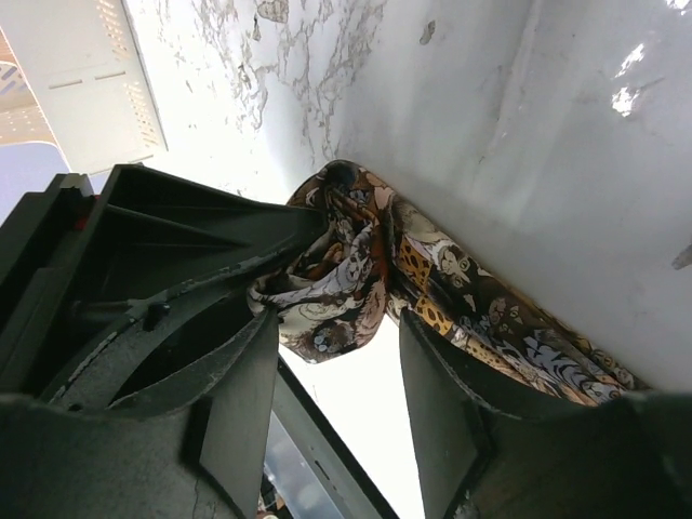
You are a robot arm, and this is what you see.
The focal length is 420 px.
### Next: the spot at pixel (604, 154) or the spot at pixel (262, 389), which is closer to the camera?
The spot at pixel (604, 154).

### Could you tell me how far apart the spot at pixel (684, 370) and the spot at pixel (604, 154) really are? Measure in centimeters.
5.3 centimetres.

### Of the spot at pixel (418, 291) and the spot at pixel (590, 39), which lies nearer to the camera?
The spot at pixel (590, 39).

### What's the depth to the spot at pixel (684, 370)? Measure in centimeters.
9.7 centimetres.

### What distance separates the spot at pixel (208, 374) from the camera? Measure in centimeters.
8.9 centimetres.

